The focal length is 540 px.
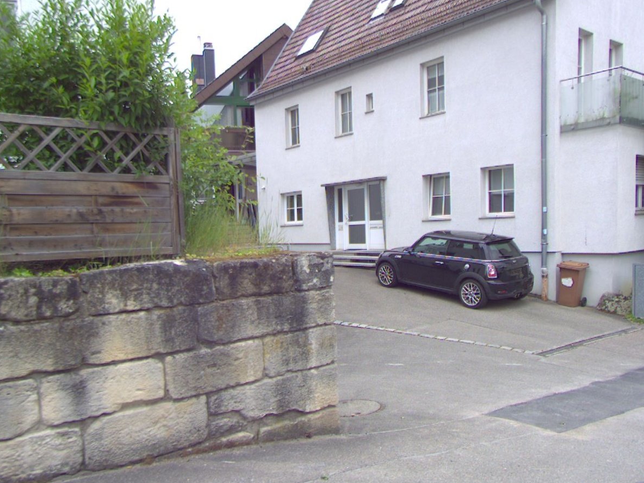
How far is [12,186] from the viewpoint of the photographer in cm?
313

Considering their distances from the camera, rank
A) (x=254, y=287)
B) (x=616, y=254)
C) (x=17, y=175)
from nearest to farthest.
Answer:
(x=17, y=175)
(x=254, y=287)
(x=616, y=254)

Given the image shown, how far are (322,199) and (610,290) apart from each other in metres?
8.76

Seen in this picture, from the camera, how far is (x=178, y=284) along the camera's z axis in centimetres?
333

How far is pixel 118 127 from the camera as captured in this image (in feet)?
11.9

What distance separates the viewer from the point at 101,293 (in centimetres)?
301

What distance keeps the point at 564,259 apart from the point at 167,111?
10.6 meters

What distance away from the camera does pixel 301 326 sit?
4.01m

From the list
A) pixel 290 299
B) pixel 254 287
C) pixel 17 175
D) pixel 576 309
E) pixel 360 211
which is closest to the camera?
pixel 17 175

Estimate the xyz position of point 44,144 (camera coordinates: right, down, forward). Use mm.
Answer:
(-1843, -623, 3390)

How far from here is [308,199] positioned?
60.7ft

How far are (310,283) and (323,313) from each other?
273 mm

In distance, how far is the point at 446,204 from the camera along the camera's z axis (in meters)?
14.4

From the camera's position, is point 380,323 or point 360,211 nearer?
point 380,323

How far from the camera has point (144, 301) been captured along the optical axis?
10.5 ft

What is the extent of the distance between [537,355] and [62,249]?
271 inches

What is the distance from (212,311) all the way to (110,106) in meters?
1.55

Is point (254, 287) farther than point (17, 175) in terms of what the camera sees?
Yes

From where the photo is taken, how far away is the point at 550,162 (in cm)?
1257

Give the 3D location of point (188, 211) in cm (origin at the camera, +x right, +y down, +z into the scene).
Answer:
(-120, -26, 471)

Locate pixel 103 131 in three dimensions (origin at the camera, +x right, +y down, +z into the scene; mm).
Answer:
(-1533, -740, 3623)

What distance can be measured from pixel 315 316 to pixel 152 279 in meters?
1.36
